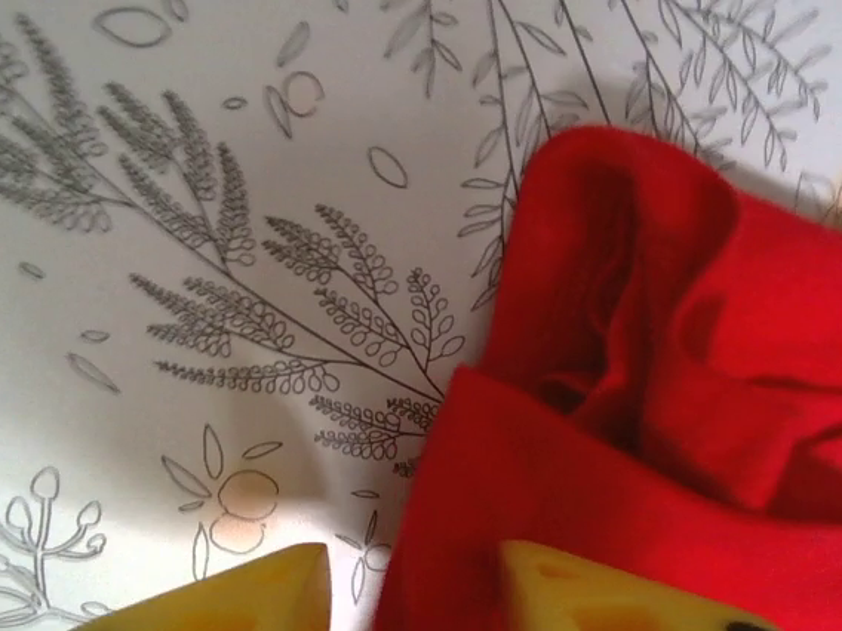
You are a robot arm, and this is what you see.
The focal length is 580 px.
You point straight at the shirt at <664, 445> after moving 43 millimeters to the right and 15 millimeters up.
Counting only the direction the gripper points, the shirt at <664, 445> is ahead of the jaw tips by 13 millimeters.
